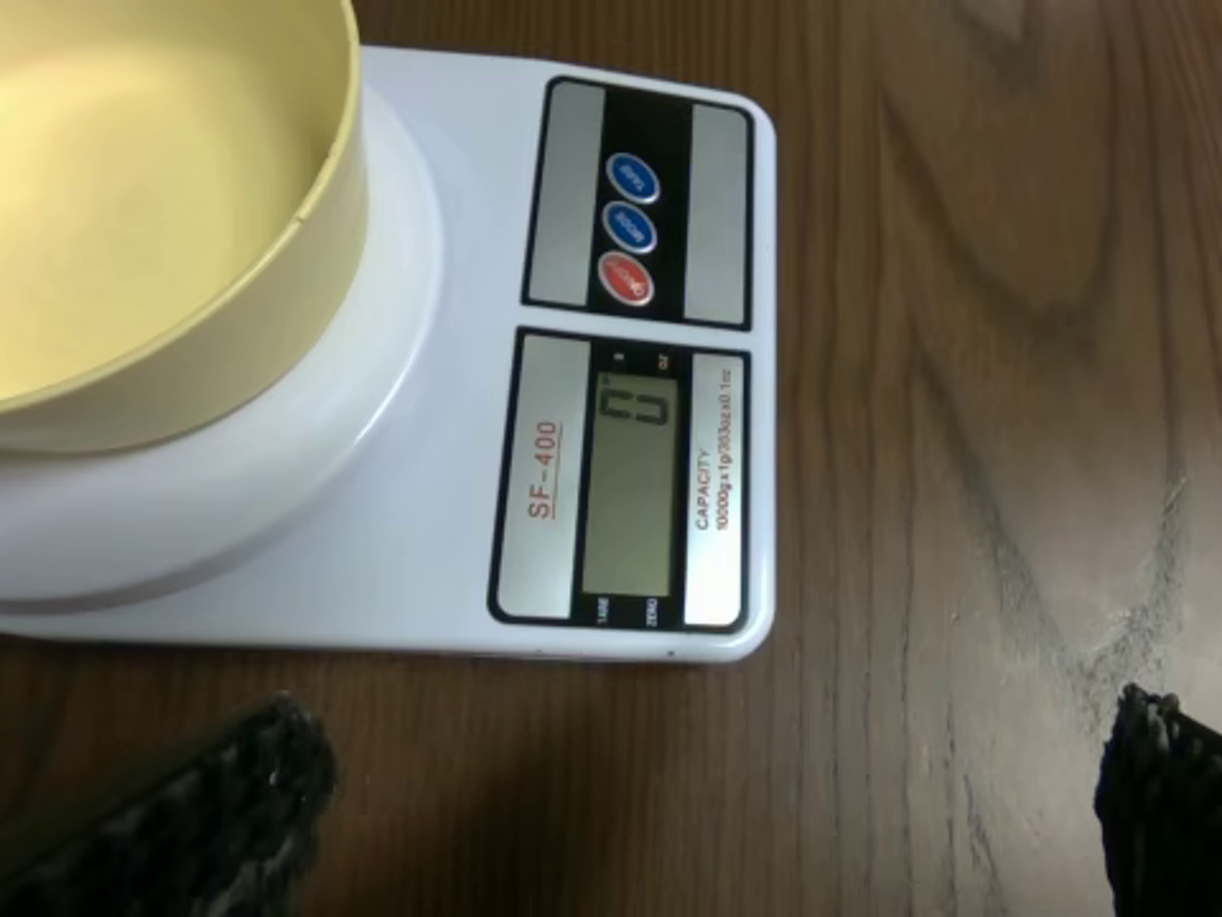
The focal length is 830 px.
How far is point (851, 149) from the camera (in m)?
0.246
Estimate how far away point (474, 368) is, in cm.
18.7
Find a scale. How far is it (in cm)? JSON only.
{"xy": [490, 485], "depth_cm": 18.0}
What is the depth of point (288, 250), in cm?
13.0
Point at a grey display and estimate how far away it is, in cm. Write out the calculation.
Location: (635, 398)
Opposite edges: (625, 595), (639, 377)
Apparent size = √((639 − 625)² + (595 − 377)²) = 218 px
Actual size ≈ 5.1 cm
Distance from the camera = focal length × actual size / apparent size = 830 × 5.1 / 218 = 19.4 cm
